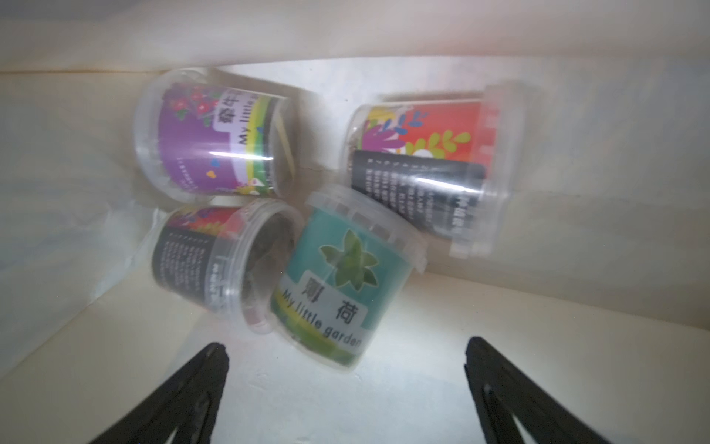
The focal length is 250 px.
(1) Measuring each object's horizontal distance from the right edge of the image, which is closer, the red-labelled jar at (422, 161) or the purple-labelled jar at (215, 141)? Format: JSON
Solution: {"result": "the red-labelled jar"}
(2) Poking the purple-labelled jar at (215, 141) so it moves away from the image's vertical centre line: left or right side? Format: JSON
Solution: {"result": "right"}
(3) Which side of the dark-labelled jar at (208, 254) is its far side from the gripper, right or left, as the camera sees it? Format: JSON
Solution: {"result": "left"}
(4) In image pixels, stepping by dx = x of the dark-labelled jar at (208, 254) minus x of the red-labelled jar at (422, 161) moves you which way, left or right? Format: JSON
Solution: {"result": "left"}
